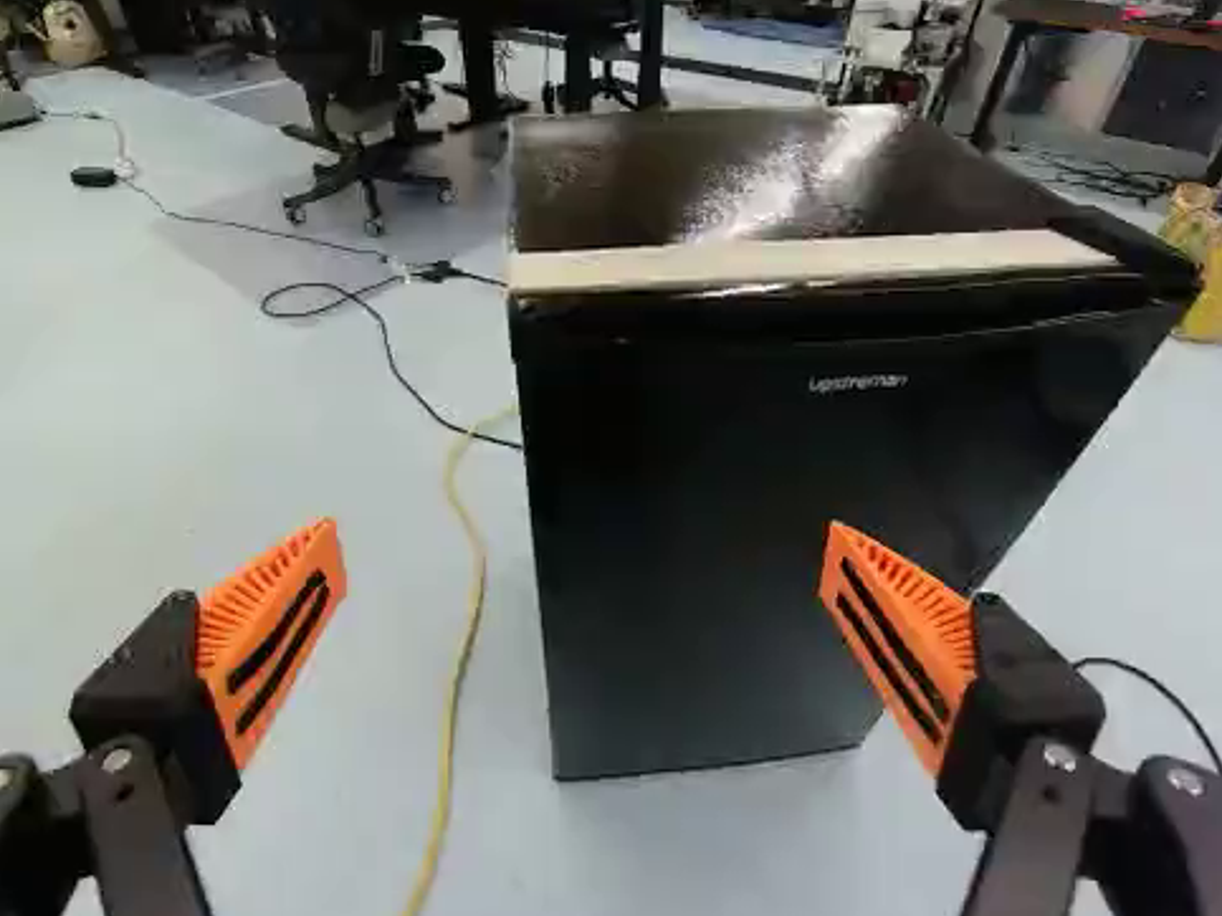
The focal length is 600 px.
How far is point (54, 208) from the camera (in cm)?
240.7
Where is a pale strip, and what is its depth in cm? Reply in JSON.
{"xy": [813, 261], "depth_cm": 40.7}
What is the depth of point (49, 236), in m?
2.21
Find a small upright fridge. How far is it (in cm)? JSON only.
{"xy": [762, 512], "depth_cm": 49.3}
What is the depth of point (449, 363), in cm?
161.9
